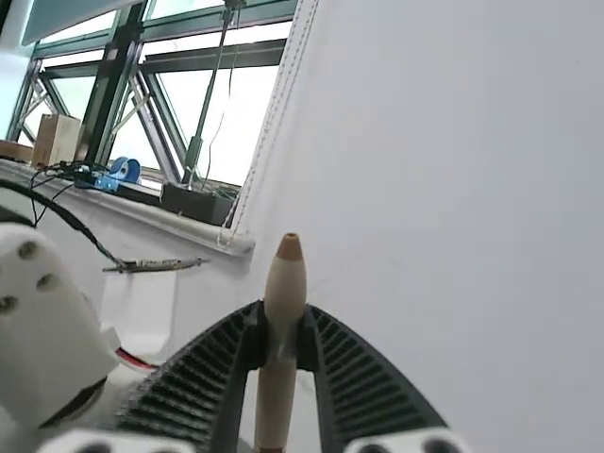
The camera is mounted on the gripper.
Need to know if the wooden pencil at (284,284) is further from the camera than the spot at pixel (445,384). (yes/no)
No.
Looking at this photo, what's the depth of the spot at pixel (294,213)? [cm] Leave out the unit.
62.2
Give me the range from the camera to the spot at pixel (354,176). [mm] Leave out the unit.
569
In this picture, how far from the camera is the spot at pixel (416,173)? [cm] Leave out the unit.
51.4
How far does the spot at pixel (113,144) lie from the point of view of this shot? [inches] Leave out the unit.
54.2
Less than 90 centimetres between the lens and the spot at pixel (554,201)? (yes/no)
Yes.
